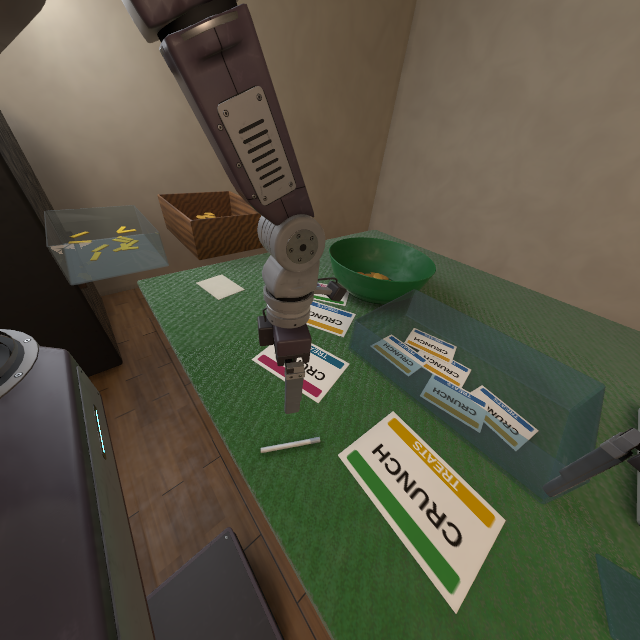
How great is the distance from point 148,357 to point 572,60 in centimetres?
423.9

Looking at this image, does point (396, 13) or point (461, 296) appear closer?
point (461, 296)

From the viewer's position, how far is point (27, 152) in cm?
155.1

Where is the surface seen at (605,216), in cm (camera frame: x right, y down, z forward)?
(265.9, -96.4, 225.5)

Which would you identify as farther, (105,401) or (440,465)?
(105,401)

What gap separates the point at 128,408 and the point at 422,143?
4140 mm

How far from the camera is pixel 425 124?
3076mm

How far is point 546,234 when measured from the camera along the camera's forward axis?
2.593m

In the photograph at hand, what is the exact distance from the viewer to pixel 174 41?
5.92 inches

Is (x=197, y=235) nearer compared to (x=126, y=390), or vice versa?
(x=197, y=235)

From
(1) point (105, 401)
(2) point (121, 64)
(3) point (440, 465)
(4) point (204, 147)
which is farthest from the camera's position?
(4) point (204, 147)

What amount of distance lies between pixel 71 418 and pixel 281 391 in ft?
1.883

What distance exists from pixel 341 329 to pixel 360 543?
0.664 meters

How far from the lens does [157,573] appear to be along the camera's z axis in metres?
0.907

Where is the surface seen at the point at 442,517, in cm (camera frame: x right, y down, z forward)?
(26.7, 43.1, 52.9)

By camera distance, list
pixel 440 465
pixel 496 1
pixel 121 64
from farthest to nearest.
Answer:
pixel 496 1, pixel 121 64, pixel 440 465

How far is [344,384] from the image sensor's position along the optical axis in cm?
78.9

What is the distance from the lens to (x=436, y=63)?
2.787 m

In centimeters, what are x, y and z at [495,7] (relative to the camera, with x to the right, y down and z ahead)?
(167.9, -298.9, 231.6)

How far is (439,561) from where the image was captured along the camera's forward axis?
0.472 metres

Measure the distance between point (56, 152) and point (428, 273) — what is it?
8.244ft

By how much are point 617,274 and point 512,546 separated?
3.185 m

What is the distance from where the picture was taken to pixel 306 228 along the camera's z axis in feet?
0.851
